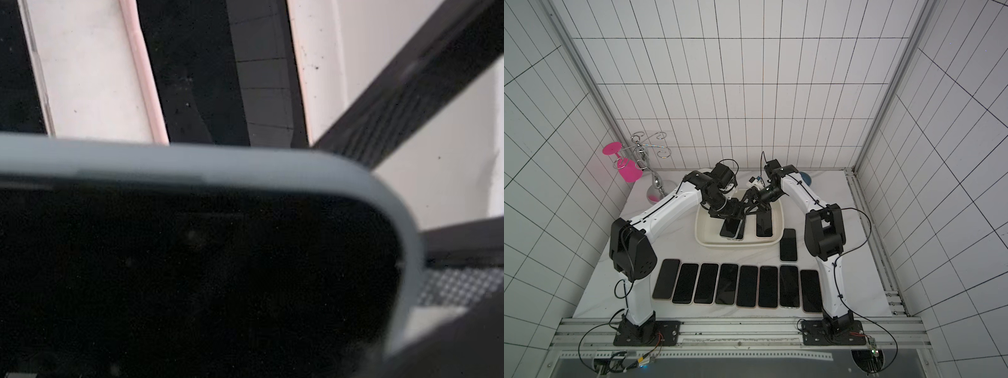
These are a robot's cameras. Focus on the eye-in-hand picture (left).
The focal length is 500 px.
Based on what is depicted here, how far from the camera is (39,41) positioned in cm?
18.9

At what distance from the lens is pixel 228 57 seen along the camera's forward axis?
0.23 metres

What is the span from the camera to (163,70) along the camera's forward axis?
0.706ft

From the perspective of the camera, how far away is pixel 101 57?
204mm

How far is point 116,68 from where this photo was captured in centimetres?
20.9

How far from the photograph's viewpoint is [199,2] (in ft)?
0.71

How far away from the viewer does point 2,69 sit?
0.18m

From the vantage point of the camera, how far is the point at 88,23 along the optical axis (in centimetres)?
19.8

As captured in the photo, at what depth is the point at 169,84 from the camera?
218mm
